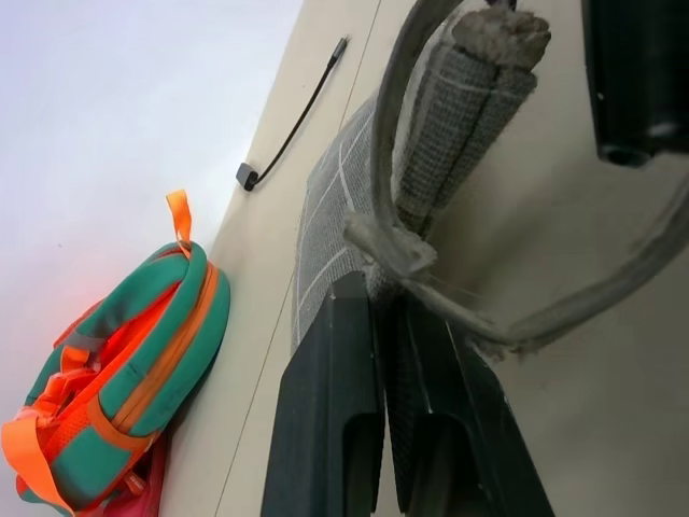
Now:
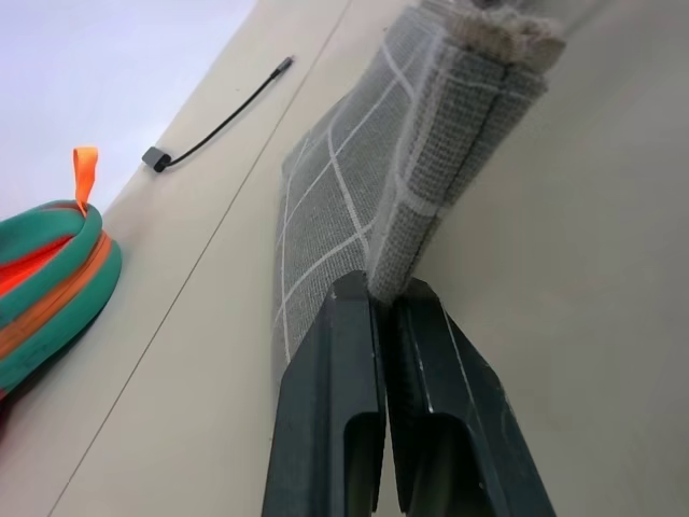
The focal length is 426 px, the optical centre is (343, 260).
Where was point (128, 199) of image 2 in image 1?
[231, 222]
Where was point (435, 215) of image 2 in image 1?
on the gripper
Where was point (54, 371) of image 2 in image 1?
[194, 407]
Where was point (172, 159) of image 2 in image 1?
[259, 175]
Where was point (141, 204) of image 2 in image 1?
[241, 226]
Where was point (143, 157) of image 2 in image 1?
[237, 176]
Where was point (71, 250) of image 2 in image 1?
[180, 296]
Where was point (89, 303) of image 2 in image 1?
[207, 343]
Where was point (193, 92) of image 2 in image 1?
[268, 95]
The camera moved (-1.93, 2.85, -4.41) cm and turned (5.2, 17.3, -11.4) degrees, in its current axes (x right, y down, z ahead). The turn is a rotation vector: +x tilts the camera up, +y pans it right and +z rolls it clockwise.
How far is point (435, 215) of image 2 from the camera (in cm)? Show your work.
In image 1: it moves with the camera, so can't triangulate
Depth by eye ~ 6.3 cm
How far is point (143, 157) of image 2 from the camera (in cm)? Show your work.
In image 1: (237, 176)
Lens distortion: small
Corrected for the turn = (237, 176) rotated by (-5.2, -17.3, 11.4) degrees = (107, 173)
Disparity in x = 107 - 143 = -36 px
Pixels from centre = 107 - 343 = -236 px
Depth = (focal length * move right - pixels from centre * move ahead) / disparity = (426 * (-1.93) - (-236) * (-4.41)) / (-36) = (-822.18 - 1040.76) / (-36) = -1862.94 / (-36) = 51.7 cm
